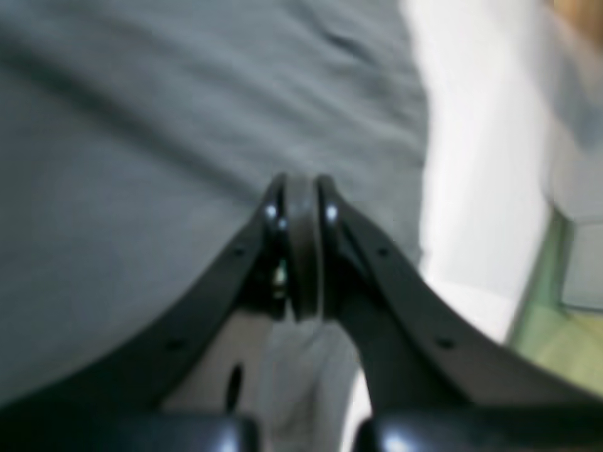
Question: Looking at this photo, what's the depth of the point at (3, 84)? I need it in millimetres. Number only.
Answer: 160

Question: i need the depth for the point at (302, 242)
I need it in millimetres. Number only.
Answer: 94

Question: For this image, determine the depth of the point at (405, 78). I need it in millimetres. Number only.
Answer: 291

